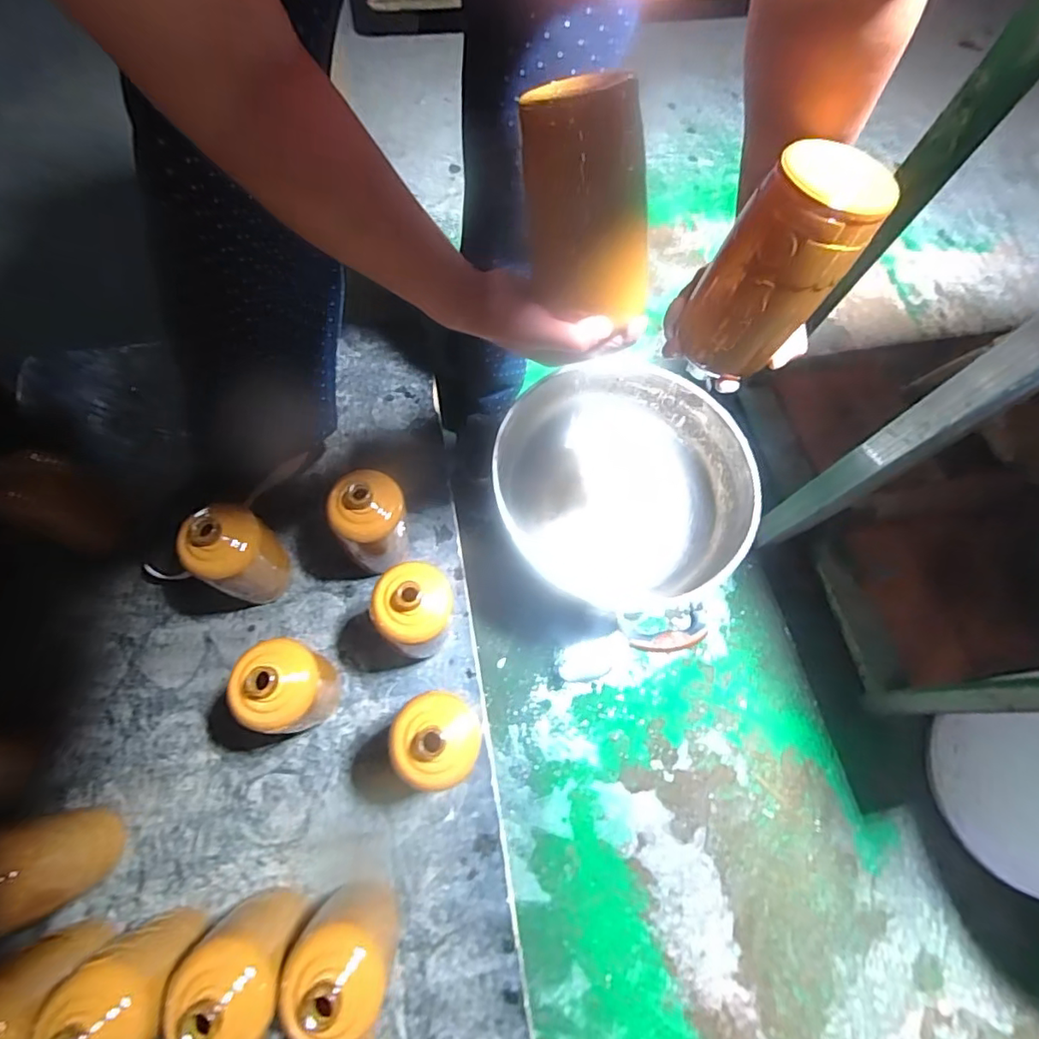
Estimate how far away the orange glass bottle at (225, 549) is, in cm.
62.8
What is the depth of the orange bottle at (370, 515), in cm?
65.1
